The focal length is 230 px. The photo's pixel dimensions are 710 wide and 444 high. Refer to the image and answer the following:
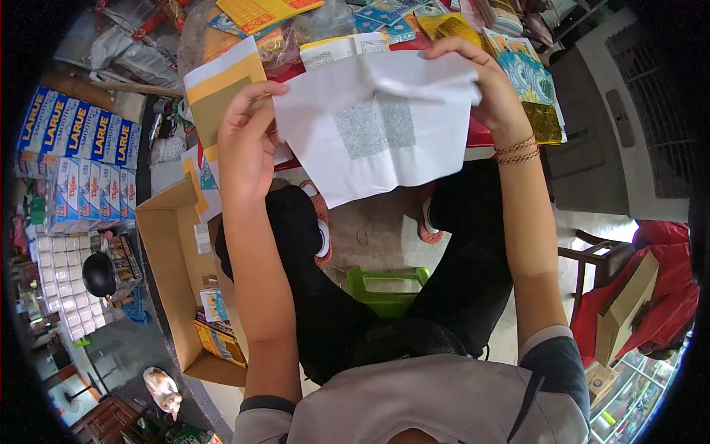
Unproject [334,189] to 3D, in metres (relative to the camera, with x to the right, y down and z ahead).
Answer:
(-0.028, -0.046, 0.267)

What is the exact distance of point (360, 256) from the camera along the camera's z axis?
0.786m

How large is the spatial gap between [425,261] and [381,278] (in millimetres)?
170

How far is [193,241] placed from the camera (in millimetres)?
877

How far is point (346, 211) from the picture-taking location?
76.8 centimetres

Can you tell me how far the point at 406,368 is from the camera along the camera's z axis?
23.1 centimetres

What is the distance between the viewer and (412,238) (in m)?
0.778

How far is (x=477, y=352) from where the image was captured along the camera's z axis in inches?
15.30

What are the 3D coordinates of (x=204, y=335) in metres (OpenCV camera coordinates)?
(-0.656, 0.457, 0.735)

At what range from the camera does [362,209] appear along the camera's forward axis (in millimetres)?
764

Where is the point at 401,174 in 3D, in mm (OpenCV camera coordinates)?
(50, -62, 257)

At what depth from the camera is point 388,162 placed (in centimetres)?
24.0

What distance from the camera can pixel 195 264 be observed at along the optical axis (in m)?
0.856

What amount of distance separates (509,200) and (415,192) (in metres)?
0.518

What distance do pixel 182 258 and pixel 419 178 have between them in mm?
989
